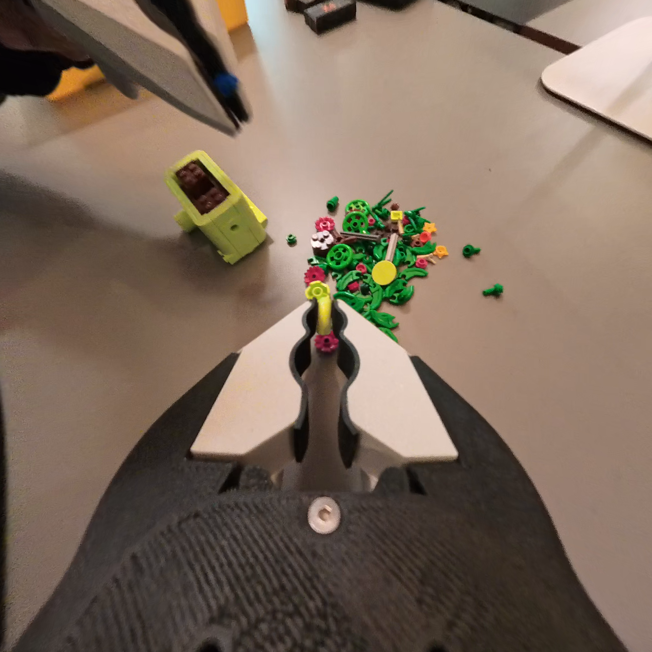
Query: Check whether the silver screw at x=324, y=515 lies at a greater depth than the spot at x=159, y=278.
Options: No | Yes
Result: No
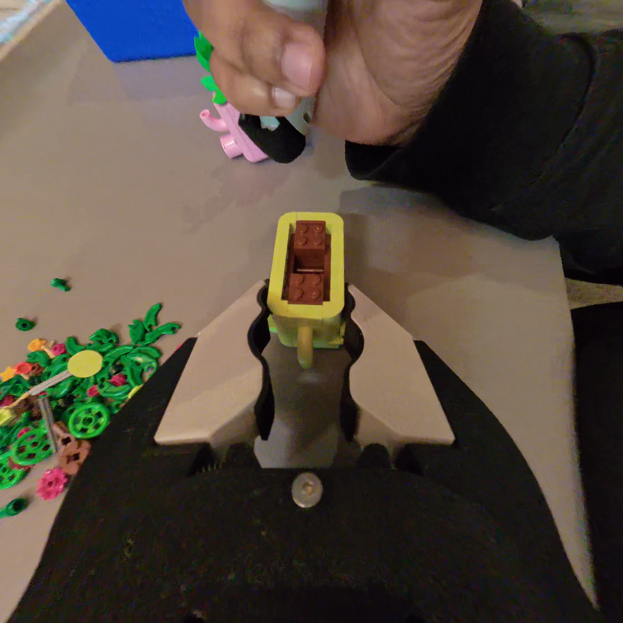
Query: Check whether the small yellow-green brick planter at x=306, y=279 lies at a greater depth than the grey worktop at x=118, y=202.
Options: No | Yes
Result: No
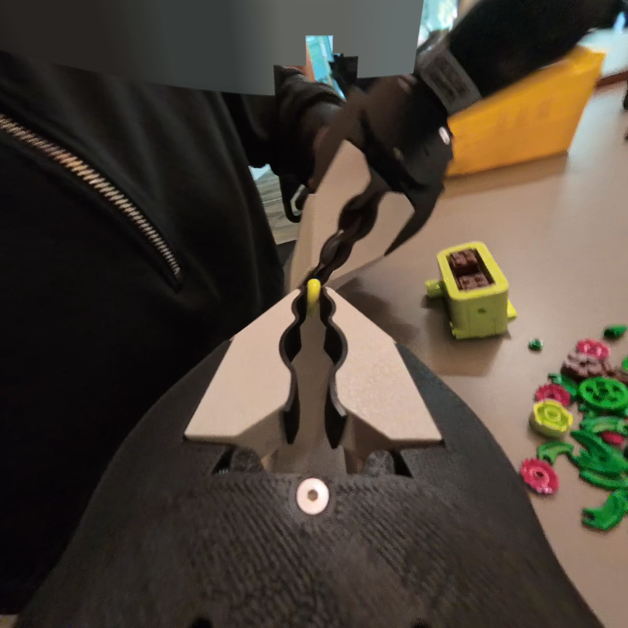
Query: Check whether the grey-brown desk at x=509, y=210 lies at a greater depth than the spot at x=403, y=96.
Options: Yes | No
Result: Yes
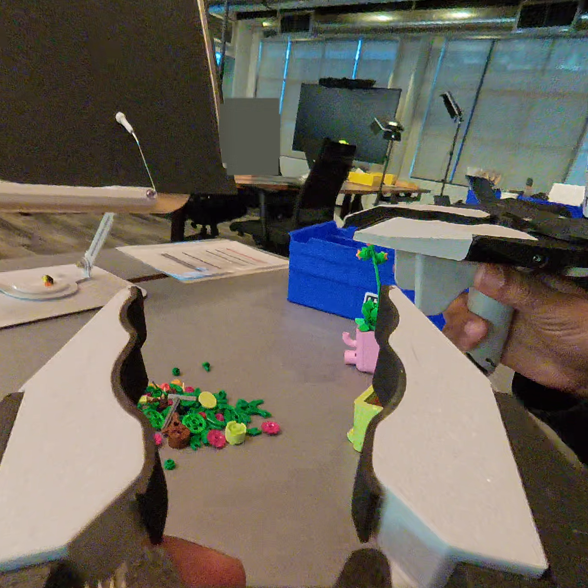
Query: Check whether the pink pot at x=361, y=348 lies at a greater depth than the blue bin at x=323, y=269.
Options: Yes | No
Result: No
